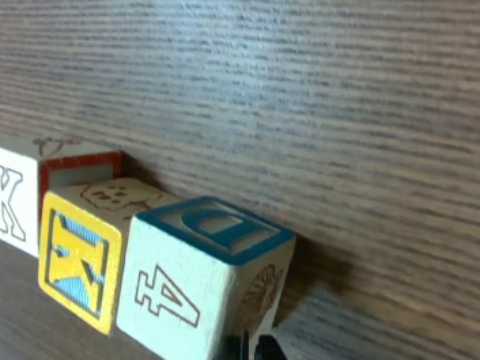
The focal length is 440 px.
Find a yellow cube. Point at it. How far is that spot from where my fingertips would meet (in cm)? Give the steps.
Where the fingertips would meet: pixel (249, 356), depth: about 9.5 cm
Yellow cube: pixel (89, 209), depth: about 10.9 cm
Ahead = object depth - fingertip depth = 10.9 - 9.5 = 1.4 cm
Right of the fingertips: about -4.0 cm
Down from the fingertips: about -3.1 cm
Straight-line distance = sqrt(ahead^2 + right^2 + down^2) = sqrt(1.4^2 + (-4.0)^2 + (-3.1)^2) = 5.3 cm
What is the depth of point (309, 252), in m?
0.111
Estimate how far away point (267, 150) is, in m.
0.112
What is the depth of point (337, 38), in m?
0.098
